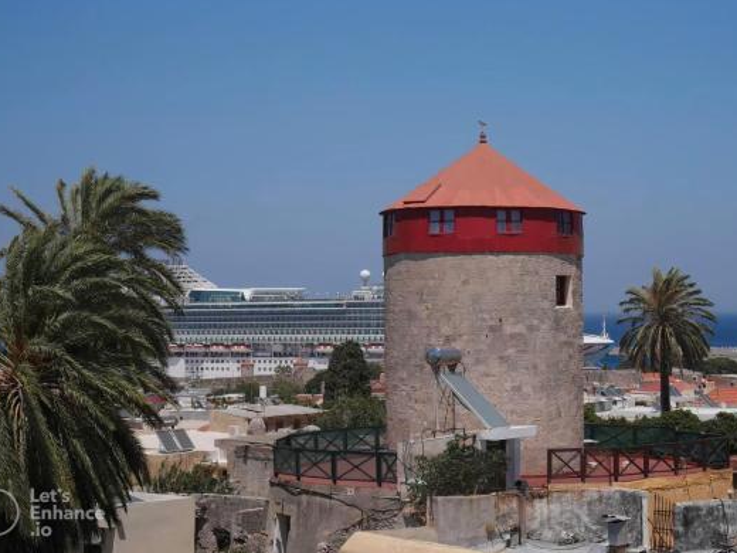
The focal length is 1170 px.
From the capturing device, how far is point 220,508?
81.8 ft

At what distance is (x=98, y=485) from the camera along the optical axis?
15.7 m

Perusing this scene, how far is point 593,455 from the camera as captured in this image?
22791mm

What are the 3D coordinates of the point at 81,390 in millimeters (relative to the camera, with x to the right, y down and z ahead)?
(-3793, 1508, 15557)

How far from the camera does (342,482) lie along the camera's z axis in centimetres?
2263

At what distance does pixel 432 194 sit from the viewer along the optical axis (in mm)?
24775

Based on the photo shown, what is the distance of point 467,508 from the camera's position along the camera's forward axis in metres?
18.8

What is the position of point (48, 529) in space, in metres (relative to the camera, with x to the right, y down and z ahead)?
(-4.26, 3.37, 15.70)

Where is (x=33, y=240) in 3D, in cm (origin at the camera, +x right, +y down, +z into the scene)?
(-448, -48, 1572)

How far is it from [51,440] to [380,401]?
124 ft

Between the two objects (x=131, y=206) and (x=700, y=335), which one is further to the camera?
(x=700, y=335)

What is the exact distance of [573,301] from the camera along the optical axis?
2484 cm

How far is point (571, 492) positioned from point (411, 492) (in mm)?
3090

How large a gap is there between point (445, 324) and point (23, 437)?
35.8ft

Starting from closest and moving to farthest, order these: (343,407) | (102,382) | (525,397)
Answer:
(102,382), (525,397), (343,407)

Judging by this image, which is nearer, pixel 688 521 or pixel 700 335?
pixel 688 521

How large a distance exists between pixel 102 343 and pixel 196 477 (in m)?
12.9

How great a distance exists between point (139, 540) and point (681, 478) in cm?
1018

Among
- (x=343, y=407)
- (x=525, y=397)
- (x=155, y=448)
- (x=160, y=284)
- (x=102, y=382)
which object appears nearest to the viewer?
(x=102, y=382)

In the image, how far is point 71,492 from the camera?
15115 millimetres

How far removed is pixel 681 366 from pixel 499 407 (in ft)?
80.5

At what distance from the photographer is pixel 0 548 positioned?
1545cm

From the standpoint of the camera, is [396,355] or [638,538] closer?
[638,538]
